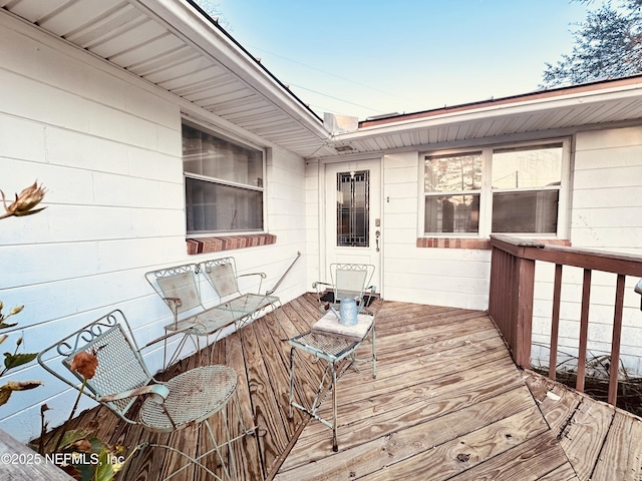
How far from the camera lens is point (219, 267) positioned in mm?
2775

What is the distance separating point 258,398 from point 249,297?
3.91 feet

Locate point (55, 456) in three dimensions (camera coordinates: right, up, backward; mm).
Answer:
(-627, -511, -631)

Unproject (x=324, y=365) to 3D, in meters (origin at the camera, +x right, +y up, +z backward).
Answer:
(0.03, -1.06, -2.27)

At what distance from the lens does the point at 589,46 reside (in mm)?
6039

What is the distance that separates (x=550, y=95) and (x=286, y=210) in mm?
3276

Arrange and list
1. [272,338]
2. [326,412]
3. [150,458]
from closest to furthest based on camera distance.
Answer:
[150,458] < [326,412] < [272,338]

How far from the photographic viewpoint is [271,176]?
11.9 ft

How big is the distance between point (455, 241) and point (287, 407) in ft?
9.68

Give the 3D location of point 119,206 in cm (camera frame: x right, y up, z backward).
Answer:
(-146, 24, -194)

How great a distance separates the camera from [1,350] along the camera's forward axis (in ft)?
4.75

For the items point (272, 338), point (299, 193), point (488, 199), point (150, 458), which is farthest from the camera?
point (299, 193)

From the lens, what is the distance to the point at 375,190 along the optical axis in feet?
13.4

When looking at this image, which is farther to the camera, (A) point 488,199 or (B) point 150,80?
(A) point 488,199

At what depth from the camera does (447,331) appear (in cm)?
288

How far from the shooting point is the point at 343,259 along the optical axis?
14.4 feet

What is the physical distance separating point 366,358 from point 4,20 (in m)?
3.20

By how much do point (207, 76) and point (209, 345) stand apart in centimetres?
238

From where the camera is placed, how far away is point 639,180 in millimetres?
2908

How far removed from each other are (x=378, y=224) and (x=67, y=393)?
12.0ft

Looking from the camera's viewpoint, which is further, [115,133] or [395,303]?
[395,303]

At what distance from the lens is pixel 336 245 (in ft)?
14.5
